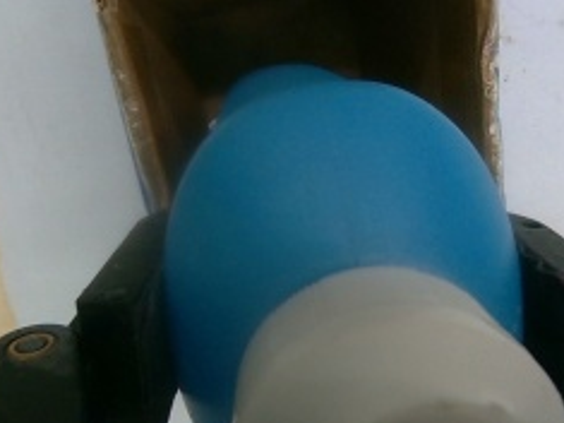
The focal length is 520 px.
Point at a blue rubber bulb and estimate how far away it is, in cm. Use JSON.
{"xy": [337, 181], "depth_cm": 7.4}
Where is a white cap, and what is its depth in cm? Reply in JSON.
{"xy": [399, 404], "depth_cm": 4.9}
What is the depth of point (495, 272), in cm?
8.0
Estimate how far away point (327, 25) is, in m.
0.290
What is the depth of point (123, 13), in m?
0.134
